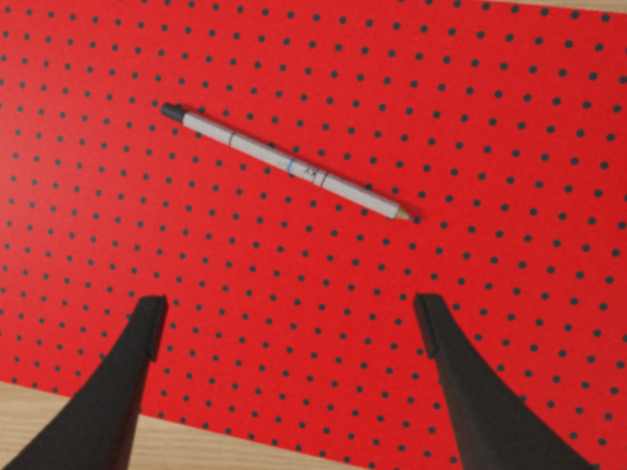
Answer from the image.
What's the camera's distance to the pencil @ (284, 162)? No need to be exact. Say it as you would aloud.
two hundred fifteen millimetres
What's the camera's distance to the spot at (168, 350)? No need to be exact. Say it as you would aloud.
two hundred thirty-eight millimetres
What's the camera's distance to the spot at (585, 228)? No need to be exact. Say it as you would aloud.
two hundred fourteen millimetres
What's the camera's distance to the spot at (7, 10)? No need to be exact. Say it as you would aloud.
two hundred twenty-five millimetres
What's the camera's distance to the spot at (291, 96)? No need to be exact. Say it as you would aloud.
two hundred eighteen millimetres
What's the camera's distance to the spot at (264, 40)? No need to be exact. Say it as you would aloud.
two hundred sixteen millimetres
What's the distance from my viewpoint to the spot at (445, 64)? No need to be exact. Say it as you would aloud.
two hundred eleven millimetres
In three-dimensional space, how far apart are the pencil @ (284, 162) and the spot at (540, 264)? No need to be exact. Say it as you would aloud.
one hundred thirty-one millimetres
